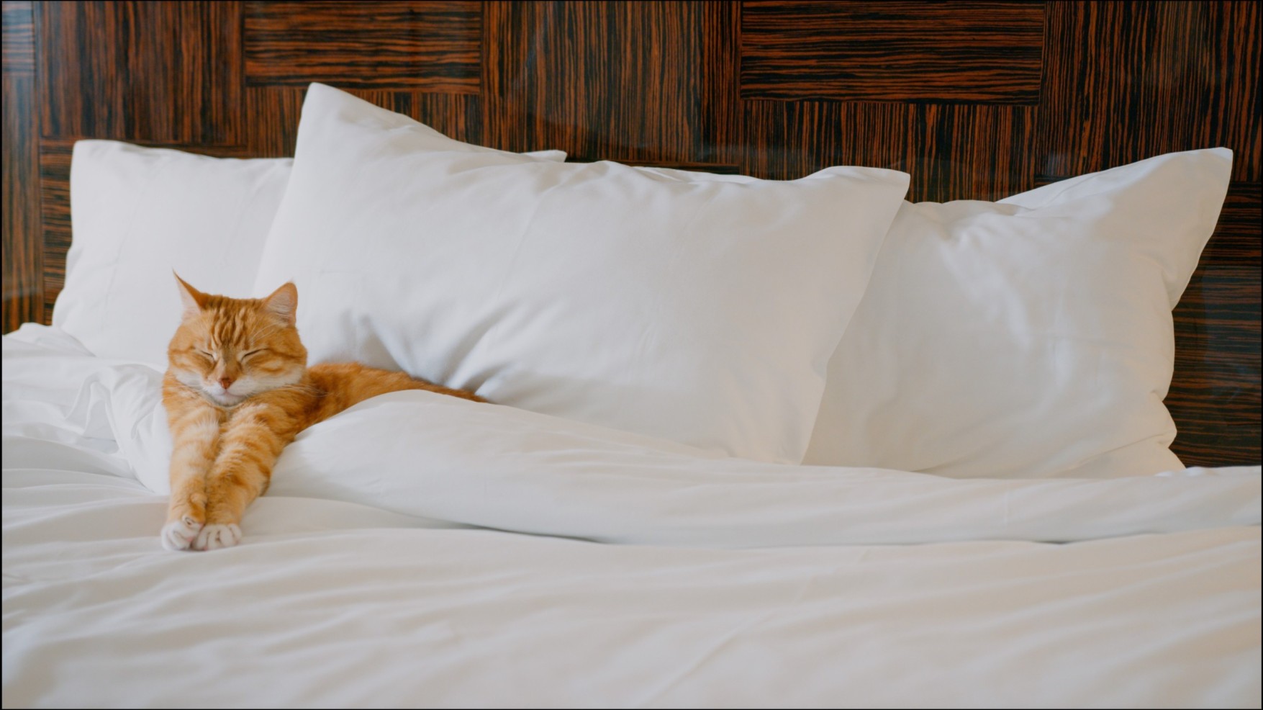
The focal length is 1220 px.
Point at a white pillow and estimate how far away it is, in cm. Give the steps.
Pixel: (578, 277)
Endpoints: (275, 226), (841, 322)
Span in the image = sqrt((841 - 275)^2 + (322 - 226)^2) = 574 px
True span: about 60.0 cm
Distance = focal length * true span / span in the image = 1220 * 60.0 / 574 = 127.5 cm
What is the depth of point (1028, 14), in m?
1.44
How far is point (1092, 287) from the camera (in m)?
1.23
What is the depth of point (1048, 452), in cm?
122.2
